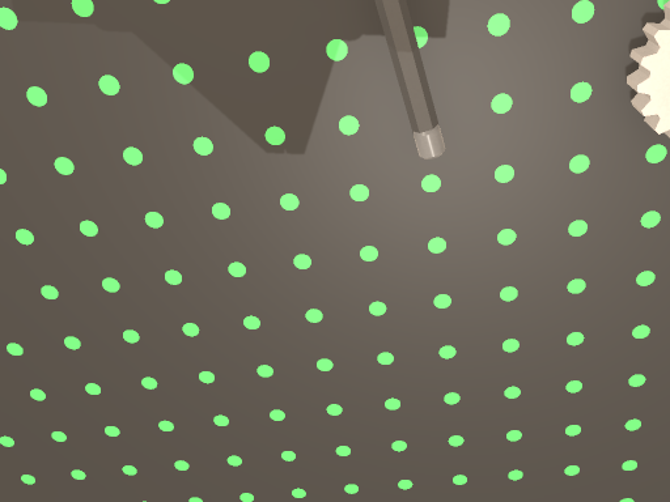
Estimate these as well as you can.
> What's the camera's distance to the pencil at (411, 76)? A rough figure will do.
Roughly 18 cm.
> Tell me by how much the spot at pixel (190, 472) is farther from the camera than the spot at pixel (518, 301). A rough figure will do.
Roughly 5 cm farther from the camera.
> What's the as-the-crow-flies distance from the spot at pixel (514, 127) to the spot at pixel (382, 93)? A rough figure will do.
Straight line: 4 cm.
> Check whether the spot at pixel (169, 472) lies at a greater depth than the spot at pixel (382, 93).
Yes.
> How far is the pencil at (411, 76) from the spot at pixel (169, 472)? A rough figure will do.
Somewhere around 19 cm.
> How distant is the spot at pixel (524, 212) from the spot at pixel (534, 11)? A rough figure will do.
Looks like 6 cm.
> Estimate how far from the lens the spot at pixel (524, 212) is. A rough figure will do.
Maybe 21 cm.
